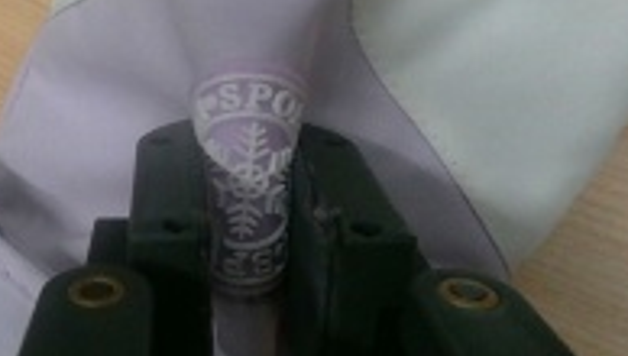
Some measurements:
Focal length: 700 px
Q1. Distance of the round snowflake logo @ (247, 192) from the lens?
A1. About 9.1 centimeters

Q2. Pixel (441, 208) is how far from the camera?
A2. About 11.6 centimeters

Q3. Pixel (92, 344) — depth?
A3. About 6.0 centimeters

